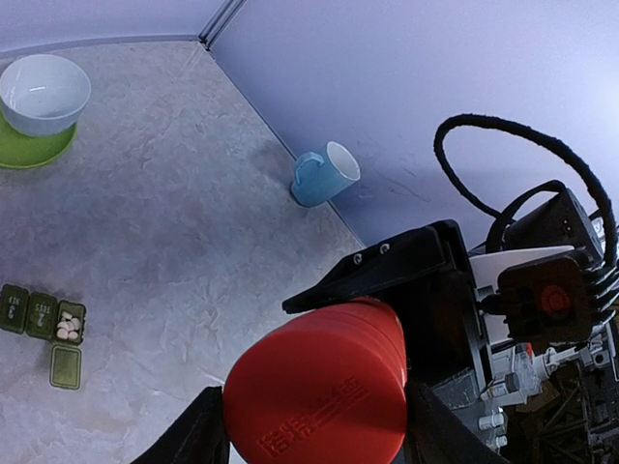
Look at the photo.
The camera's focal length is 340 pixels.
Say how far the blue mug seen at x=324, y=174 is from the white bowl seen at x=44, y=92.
~439 millimetres
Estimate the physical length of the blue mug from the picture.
~129 millimetres
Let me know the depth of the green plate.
~309 millimetres
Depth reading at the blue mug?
~555 millimetres
